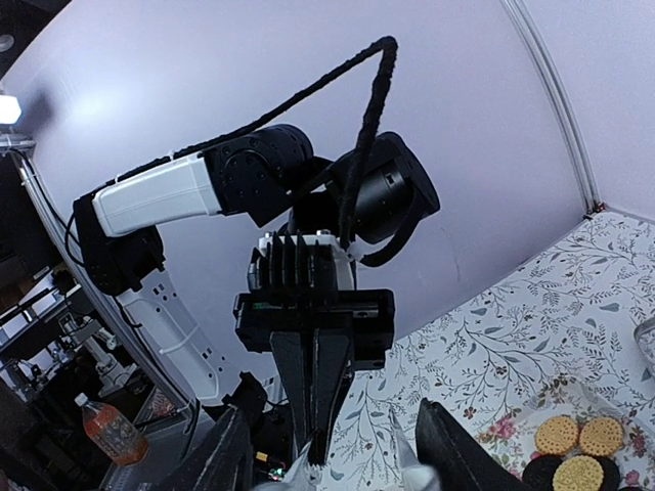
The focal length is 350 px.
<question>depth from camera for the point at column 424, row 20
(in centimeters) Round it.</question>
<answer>53</answer>
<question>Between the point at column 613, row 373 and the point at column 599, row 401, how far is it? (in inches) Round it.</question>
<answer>2</answer>
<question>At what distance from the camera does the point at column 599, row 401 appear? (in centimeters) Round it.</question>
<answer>27</answer>
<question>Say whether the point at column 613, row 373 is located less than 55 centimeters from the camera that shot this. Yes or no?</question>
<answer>Yes</answer>
